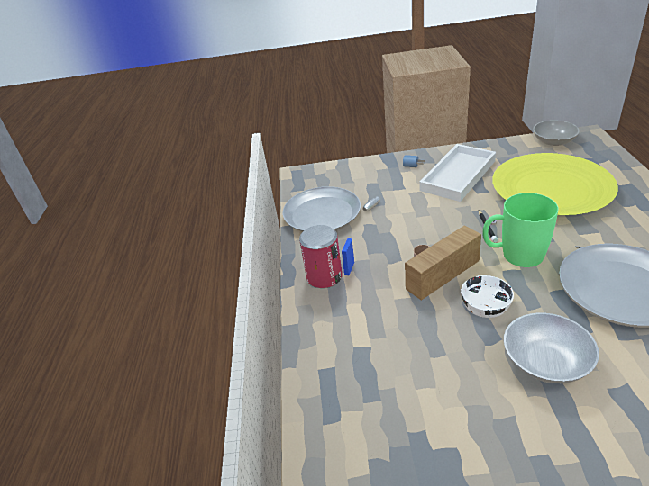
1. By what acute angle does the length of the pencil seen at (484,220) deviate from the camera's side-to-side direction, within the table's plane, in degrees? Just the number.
86
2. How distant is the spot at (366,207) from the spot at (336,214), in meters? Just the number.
0.072
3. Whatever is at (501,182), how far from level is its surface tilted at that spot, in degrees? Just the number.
24
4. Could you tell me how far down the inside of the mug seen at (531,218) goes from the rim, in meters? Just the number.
0.115
